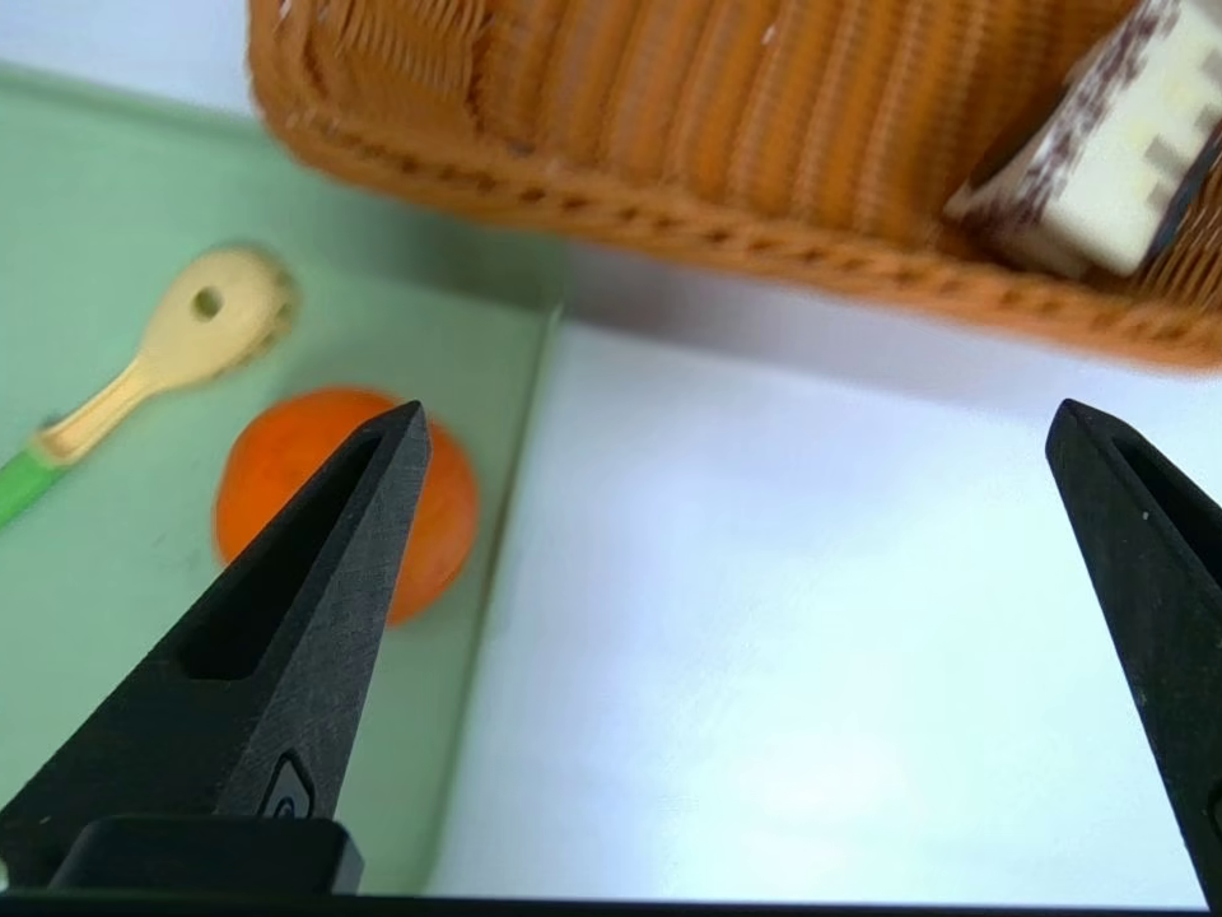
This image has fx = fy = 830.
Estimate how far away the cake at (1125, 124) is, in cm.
23.5
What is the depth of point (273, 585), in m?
0.086
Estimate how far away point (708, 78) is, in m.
0.293
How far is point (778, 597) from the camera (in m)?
0.302
